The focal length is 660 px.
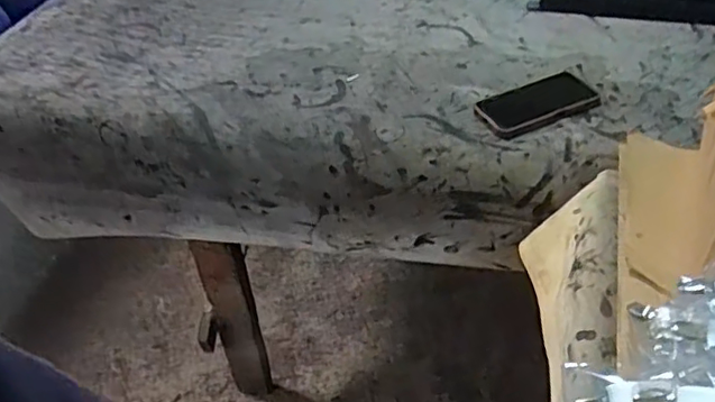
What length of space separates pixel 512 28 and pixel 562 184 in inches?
14.67

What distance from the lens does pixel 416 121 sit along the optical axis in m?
0.882

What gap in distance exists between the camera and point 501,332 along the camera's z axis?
147.3 cm

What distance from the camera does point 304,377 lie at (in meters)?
1.512

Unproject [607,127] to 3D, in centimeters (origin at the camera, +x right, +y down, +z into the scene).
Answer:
(33.4, -9.8, 85.4)

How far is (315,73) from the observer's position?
3.255 ft

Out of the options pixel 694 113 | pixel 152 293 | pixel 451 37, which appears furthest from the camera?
pixel 152 293

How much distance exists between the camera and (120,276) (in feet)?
5.927

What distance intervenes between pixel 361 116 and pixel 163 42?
0.395m

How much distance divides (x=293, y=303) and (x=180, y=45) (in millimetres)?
822

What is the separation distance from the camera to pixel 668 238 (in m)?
0.632

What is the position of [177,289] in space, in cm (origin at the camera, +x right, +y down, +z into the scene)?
(-46.7, 23.3, 176.4)

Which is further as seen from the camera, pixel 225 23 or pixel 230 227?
pixel 225 23

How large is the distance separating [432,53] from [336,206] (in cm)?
29.2

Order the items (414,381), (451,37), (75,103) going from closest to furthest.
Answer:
(75,103) → (451,37) → (414,381)

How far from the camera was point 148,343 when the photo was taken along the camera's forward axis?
1634mm

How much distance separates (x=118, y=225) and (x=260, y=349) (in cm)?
45.0

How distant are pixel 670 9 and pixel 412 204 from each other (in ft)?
1.874

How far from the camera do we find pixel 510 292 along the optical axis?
1524mm

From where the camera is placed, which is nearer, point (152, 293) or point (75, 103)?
point (75, 103)

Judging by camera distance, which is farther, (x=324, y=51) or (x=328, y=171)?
(x=324, y=51)

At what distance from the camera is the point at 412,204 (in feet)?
2.865

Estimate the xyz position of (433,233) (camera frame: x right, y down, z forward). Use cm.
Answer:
(10.6, 4.5, 90.4)
